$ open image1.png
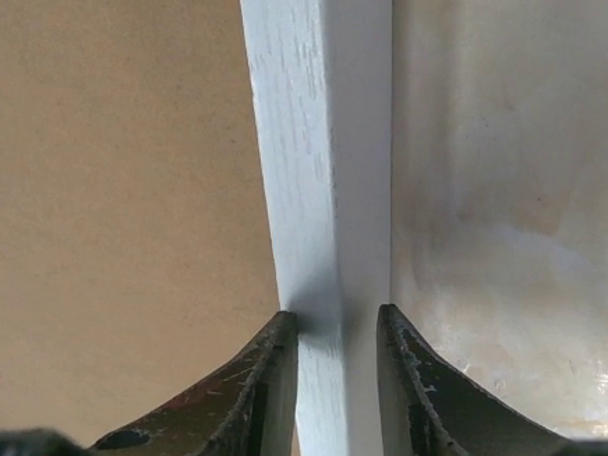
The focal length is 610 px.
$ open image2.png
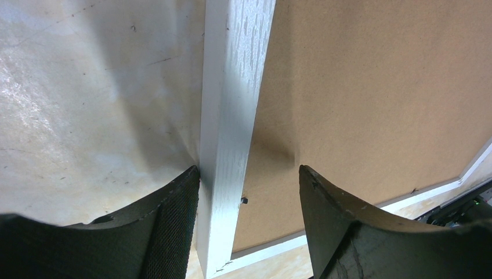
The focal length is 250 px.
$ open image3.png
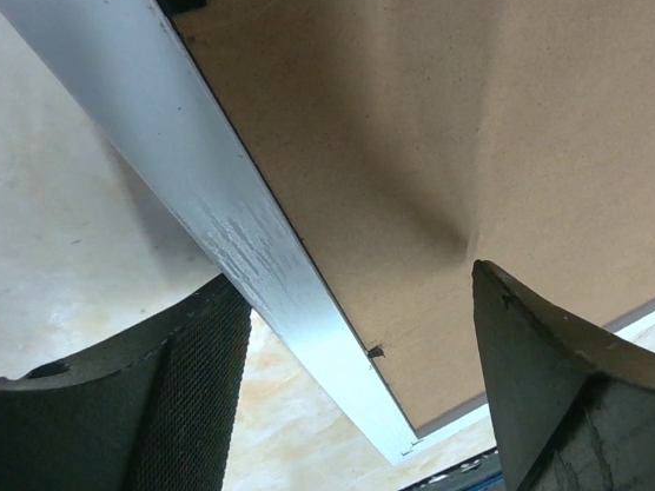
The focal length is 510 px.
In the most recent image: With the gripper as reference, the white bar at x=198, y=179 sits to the left.
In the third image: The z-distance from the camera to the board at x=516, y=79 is 12.3 cm.
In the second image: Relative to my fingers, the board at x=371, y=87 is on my right.
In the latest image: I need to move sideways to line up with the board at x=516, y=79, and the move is 3.7 cm right.
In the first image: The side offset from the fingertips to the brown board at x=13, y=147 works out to 11.7 cm left.
